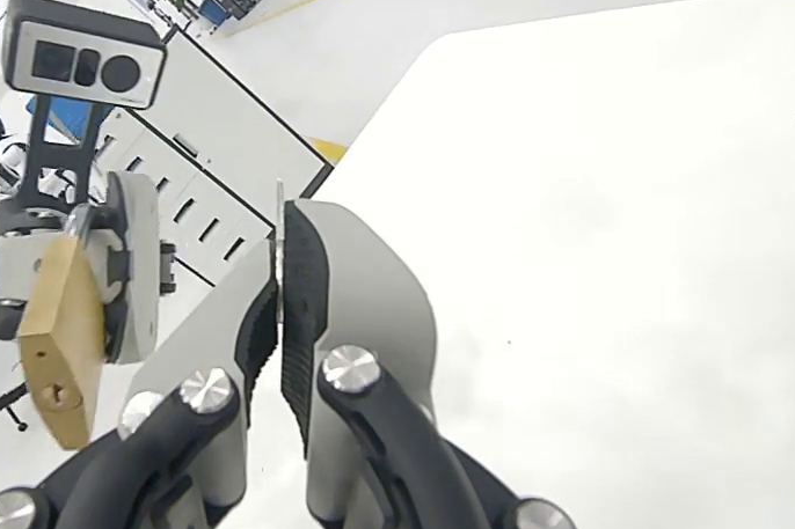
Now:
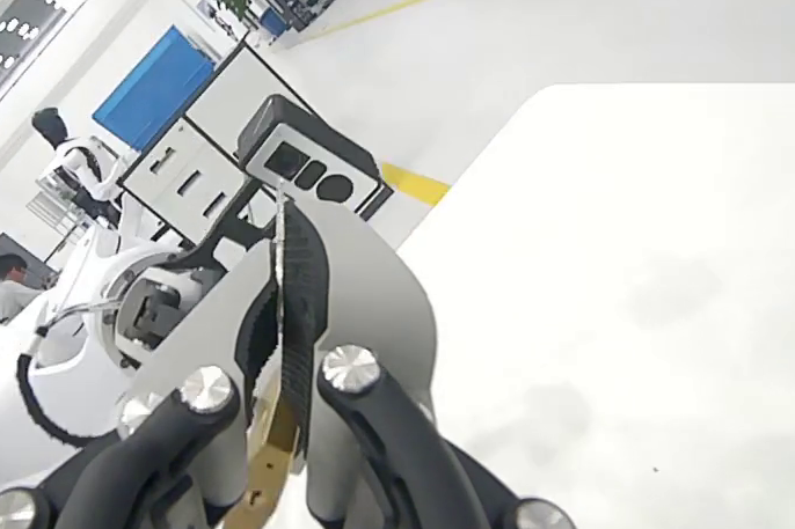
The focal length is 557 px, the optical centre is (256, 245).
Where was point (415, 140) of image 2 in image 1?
[355, 118]
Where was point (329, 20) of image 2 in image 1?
[268, 6]
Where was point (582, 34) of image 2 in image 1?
[504, 6]
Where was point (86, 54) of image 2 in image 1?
hidden
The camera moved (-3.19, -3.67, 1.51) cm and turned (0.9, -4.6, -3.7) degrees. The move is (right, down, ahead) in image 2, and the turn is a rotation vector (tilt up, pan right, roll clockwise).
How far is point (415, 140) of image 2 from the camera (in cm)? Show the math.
Same point in image 1: (355, 118)
Lens distortion: small
Without the rotation = (355, 118) rotated by (-0.9, 4.6, 3.7) degrees = (409, 133)
Disparity in y = 133 - 140 = -7 px, too small to triangulate
Depth by eye ≈ 272.6 cm
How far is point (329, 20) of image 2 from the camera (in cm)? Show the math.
Same point in image 1: (268, 6)
Lens distortion: small
Without the rotation = (268, 6) rotated by (-0.9, 4.6, 3.7) degrees = (328, 18)
Disparity in y = 18 - 20 = -2 px, too small to triangulate
Depth by eye ≈ 616.5 cm
